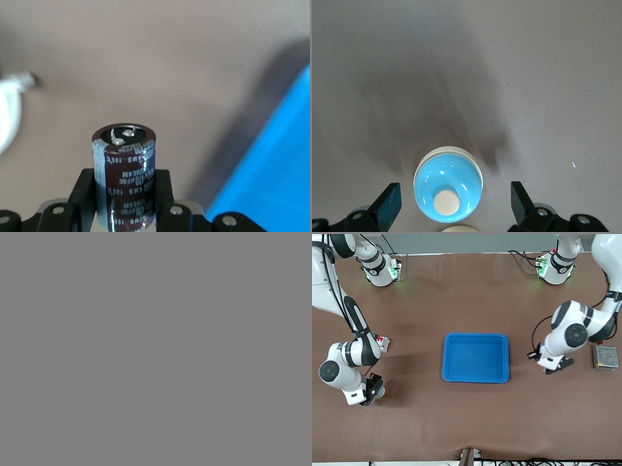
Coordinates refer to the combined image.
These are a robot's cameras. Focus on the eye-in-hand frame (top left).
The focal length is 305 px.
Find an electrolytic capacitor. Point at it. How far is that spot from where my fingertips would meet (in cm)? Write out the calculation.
Where the fingertips would meet: at (124, 197), depth ≈ 16.4 cm
Electrolytic capacitor: at (125, 177), depth ≈ 13.7 cm
Forward = object depth − fingertip depth = 13.7 − 16.4 = -2.7 cm
Right of the fingertips ≈ 0.2 cm
Down from the fingertips ≈ -1.9 cm
Straight-line distance = √(forward² + right² + down²) = √((-2.7)² + 0.2² + (-1.9)²) = 3.3 cm
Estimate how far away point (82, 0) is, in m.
0.259
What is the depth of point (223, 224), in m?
0.107
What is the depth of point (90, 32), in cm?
26.8
